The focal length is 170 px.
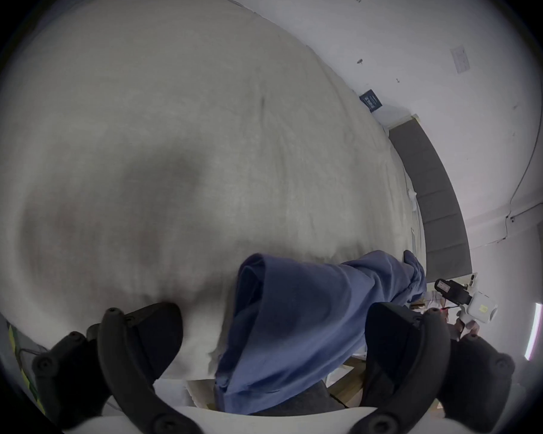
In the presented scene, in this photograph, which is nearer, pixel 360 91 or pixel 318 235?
pixel 318 235

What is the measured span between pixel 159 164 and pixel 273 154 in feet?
0.30

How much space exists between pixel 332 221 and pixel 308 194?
0.05m

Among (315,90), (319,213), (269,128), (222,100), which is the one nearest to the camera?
(222,100)

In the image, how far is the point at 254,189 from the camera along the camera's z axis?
0.12 metres

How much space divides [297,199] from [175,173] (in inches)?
4.01

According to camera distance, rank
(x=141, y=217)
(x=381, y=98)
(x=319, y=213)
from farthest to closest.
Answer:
(x=381, y=98) → (x=319, y=213) → (x=141, y=217)

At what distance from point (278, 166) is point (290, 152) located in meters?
0.03

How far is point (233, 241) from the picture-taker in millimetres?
104

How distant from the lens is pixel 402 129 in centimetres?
92.1

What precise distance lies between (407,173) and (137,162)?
123.4cm

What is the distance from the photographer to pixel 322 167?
0.19 meters

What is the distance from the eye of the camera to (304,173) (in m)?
0.17

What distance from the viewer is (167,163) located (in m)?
0.08

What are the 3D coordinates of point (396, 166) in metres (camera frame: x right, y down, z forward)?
(0.720, -0.296, 0.785)

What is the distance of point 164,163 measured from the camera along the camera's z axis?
0.272ft

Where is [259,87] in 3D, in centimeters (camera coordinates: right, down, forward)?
(-1.3, -13.8, 14.9)

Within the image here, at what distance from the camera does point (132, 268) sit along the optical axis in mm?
62

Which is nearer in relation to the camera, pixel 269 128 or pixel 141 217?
pixel 141 217

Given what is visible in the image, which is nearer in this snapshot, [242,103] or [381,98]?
[242,103]

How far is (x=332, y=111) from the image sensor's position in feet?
0.90

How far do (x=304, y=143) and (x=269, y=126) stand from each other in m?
0.05

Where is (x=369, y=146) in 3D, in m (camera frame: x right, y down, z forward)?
(0.282, -0.206, 0.414)
